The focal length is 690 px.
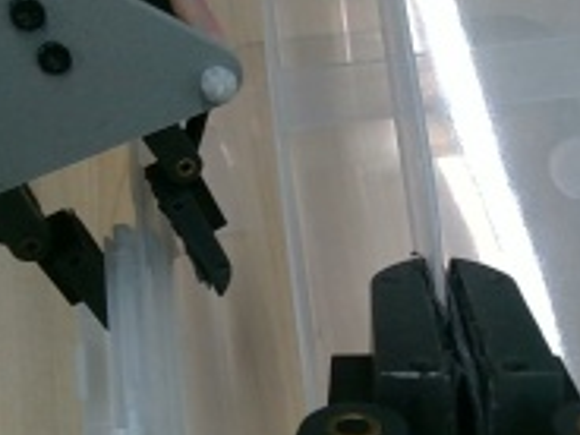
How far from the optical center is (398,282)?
106 millimetres

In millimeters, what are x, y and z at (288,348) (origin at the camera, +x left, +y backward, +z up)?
(0, -285, -55)

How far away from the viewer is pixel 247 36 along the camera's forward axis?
1.111ft

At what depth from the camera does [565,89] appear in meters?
0.198

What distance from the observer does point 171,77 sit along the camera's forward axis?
112 millimetres

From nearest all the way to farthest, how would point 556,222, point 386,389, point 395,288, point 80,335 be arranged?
point 386,389, point 395,288, point 556,222, point 80,335

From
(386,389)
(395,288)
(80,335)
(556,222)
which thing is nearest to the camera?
(386,389)

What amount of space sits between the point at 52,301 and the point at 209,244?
0.122 m

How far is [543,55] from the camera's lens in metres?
0.201

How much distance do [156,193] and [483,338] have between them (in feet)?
0.460

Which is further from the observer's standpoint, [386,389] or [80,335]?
[80,335]

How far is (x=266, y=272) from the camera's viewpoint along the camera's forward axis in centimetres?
29.7

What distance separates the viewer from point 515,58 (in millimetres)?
201

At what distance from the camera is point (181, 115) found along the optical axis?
0.116 meters

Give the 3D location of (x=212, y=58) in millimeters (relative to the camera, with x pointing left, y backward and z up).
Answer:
(12, -113, 25)

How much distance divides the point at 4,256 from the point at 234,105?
0.392 feet

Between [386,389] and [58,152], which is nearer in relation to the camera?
[386,389]

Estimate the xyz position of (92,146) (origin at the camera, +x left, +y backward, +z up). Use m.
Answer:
(0.030, -0.114, 0.011)

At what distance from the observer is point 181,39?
0.110 metres

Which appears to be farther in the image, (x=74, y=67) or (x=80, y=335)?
(x=80, y=335)

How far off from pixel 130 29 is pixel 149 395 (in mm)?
115

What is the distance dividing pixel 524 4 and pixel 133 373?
0.157 m
